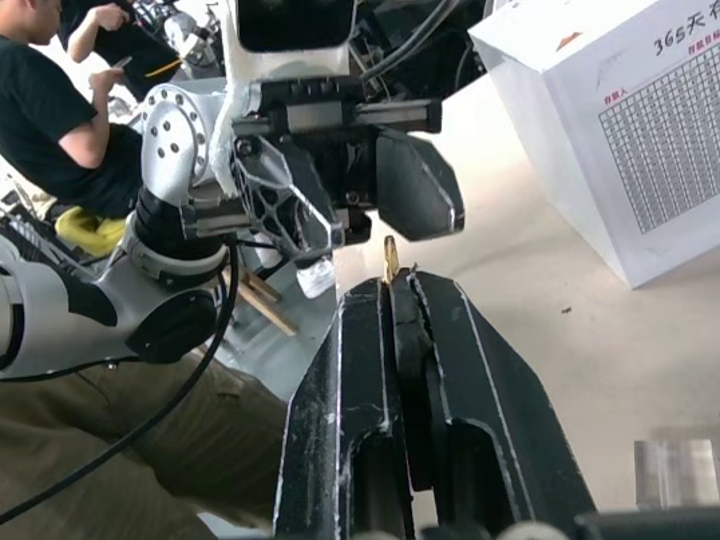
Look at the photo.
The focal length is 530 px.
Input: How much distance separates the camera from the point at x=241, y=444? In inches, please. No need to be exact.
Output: 28 inches
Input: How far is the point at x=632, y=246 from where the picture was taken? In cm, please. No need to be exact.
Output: 29 centimetres
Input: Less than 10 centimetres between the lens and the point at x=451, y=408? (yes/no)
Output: Yes
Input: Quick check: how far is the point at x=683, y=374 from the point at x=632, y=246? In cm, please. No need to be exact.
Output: 7 centimetres
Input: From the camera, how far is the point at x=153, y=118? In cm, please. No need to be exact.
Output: 28 centimetres
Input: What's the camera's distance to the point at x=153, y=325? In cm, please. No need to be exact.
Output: 36 centimetres
